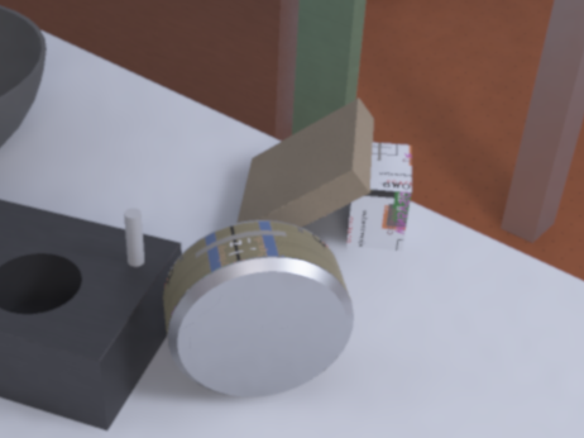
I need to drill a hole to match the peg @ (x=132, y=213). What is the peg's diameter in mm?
Approximately 8 millimetres
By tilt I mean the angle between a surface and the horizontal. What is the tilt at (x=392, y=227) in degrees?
Approximately 90 deg
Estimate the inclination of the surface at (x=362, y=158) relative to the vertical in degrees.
Approximately 37 deg
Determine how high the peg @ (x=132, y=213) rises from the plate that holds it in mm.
Approximately 29 millimetres
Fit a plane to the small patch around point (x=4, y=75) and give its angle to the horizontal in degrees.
Approximately 55 deg
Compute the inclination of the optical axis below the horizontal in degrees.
Approximately 36 deg
